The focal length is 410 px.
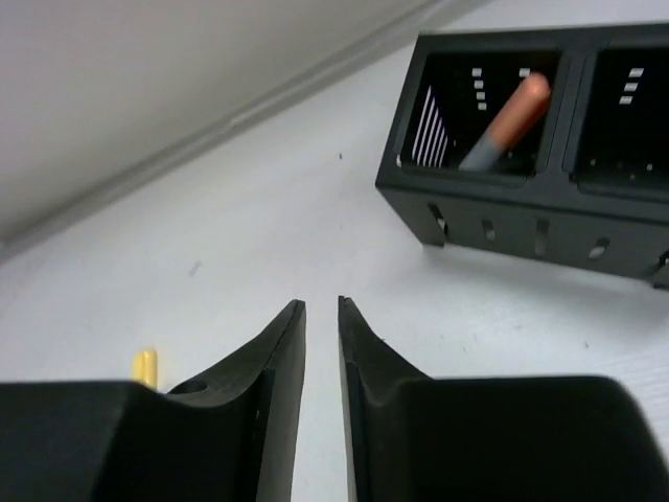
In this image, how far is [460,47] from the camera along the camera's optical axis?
0.247m

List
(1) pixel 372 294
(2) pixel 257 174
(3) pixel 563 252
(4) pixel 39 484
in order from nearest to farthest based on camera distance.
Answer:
(4) pixel 39 484 < (3) pixel 563 252 < (1) pixel 372 294 < (2) pixel 257 174

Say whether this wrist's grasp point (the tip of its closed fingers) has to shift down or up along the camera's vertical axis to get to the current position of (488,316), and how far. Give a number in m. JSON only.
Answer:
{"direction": "down", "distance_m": 0.030}

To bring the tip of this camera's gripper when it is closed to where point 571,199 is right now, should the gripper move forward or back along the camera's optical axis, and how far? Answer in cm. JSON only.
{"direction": "forward", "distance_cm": 5.2}

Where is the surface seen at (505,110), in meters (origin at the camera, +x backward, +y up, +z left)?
(-0.252, 0.088, -0.104)

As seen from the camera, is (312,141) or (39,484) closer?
(39,484)

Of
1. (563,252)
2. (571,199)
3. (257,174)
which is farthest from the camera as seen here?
(257,174)

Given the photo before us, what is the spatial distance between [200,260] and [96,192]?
0.239 meters

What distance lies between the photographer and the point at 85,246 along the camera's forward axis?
555mm

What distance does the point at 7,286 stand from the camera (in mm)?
607

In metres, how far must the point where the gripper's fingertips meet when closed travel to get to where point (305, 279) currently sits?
0.253

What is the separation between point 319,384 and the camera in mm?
368

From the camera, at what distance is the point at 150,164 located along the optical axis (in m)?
0.546

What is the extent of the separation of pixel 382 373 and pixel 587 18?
410mm

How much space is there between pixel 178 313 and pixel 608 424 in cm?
47.1

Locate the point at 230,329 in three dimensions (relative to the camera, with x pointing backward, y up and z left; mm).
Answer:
(-422, -78, 108)

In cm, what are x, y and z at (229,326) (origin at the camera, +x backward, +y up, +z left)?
(-42.3, -7.5, 11.0)

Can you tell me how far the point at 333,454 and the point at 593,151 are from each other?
0.313 metres

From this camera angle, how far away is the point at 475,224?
0.860 ft

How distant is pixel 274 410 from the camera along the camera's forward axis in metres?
0.074

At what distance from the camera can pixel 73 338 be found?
516 millimetres

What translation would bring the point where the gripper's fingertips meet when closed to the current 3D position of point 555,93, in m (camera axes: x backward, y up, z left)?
(-0.067, 0.104, -0.121)

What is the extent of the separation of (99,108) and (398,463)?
0.545 m

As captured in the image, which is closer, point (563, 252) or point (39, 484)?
point (39, 484)

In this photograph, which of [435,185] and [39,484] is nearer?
[39,484]

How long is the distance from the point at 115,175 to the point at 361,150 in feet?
1.218

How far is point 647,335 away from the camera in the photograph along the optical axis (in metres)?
0.280
